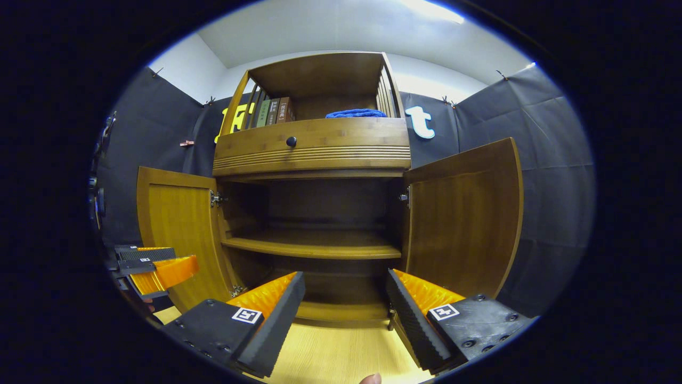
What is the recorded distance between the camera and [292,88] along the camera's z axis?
0.69 meters

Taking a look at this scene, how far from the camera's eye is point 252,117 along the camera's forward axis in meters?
0.61

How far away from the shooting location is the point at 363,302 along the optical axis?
1.718 feet

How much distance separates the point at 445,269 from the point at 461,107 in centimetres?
143.6

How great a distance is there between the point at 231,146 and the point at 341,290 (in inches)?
28.36

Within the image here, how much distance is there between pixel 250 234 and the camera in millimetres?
548

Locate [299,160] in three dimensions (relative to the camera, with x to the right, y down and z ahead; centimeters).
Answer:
(-10.2, -9.8, 39.1)

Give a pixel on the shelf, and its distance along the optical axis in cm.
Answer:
[314, 245], 46.9 cm

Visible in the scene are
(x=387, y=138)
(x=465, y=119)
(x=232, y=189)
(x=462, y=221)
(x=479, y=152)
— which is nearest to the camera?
(x=479, y=152)

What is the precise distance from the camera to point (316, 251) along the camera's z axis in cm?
42.1

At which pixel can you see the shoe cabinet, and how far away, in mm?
[319, 213], 747 mm

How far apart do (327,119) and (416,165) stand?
2.571 feet

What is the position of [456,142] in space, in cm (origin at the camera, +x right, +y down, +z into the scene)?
(85.6, -46.3, 102.0)

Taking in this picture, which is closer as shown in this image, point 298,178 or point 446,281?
point 446,281

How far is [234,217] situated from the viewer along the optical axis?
0.51 metres

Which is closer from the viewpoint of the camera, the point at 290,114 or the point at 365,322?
the point at 365,322

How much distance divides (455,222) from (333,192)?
58.8 centimetres

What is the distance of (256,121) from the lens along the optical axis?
0.65 m

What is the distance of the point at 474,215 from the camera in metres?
0.16
